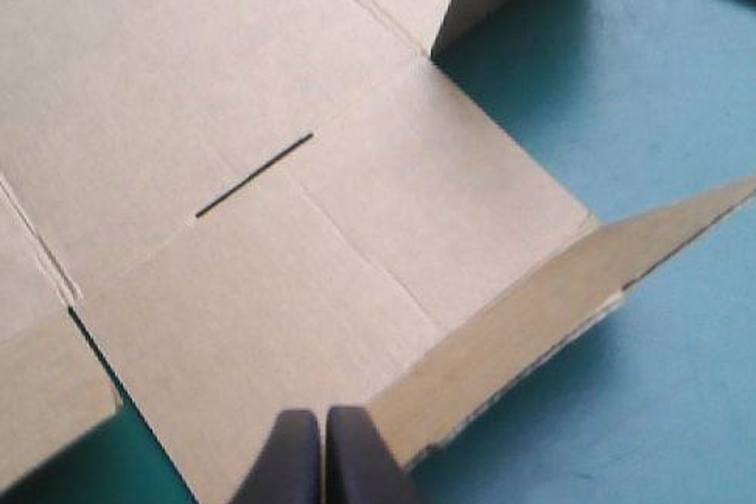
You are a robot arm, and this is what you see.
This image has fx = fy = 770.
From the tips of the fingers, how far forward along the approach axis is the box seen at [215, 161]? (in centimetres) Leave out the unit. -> 20.8
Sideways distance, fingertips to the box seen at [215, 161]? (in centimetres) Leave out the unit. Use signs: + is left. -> +4.1
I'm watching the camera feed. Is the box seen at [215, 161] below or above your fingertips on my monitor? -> above
